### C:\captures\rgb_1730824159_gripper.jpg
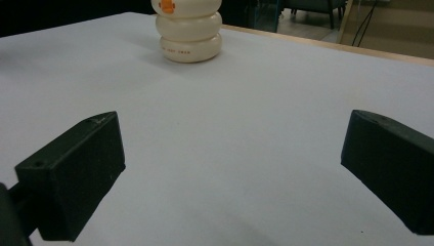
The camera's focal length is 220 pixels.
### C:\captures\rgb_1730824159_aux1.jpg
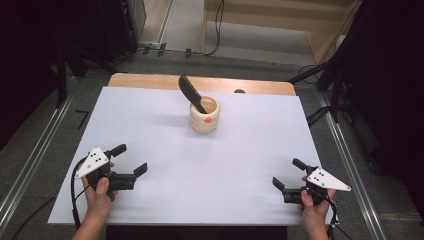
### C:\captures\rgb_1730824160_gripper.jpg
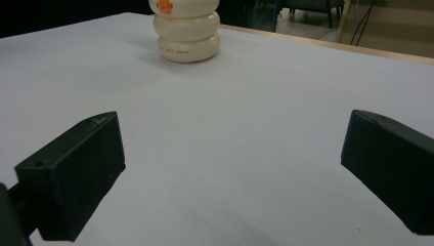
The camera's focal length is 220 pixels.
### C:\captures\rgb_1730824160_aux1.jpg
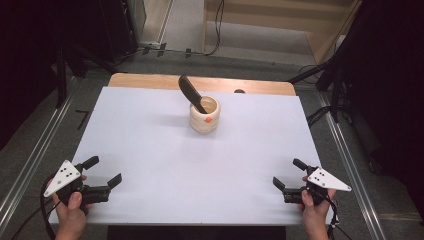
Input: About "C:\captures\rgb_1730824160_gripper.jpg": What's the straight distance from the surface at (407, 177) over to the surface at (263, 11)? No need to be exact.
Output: 2.29 m
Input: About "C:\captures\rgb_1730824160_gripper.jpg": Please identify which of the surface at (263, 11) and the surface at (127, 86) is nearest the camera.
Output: the surface at (127, 86)
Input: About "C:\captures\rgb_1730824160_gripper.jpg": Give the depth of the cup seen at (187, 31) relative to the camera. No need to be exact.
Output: 0.31 m
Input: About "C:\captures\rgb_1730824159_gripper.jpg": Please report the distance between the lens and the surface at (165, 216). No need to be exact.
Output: 0.15 m
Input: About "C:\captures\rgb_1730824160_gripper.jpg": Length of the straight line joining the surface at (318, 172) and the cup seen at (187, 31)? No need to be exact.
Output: 0.25 m
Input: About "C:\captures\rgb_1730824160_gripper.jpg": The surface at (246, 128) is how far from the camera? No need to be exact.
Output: 0.22 m
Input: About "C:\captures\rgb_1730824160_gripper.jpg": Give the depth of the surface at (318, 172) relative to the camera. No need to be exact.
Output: 0.17 m
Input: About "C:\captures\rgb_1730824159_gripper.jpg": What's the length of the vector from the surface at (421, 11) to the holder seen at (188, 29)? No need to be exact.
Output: 1.37 m
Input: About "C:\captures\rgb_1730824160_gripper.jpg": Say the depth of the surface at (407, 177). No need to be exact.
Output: 0.06 m
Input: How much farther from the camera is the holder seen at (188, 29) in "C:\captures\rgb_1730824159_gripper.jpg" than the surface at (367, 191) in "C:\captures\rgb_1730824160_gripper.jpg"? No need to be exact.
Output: 0.16 m
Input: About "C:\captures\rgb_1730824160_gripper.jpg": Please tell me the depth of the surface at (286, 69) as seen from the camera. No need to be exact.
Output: 0.32 m
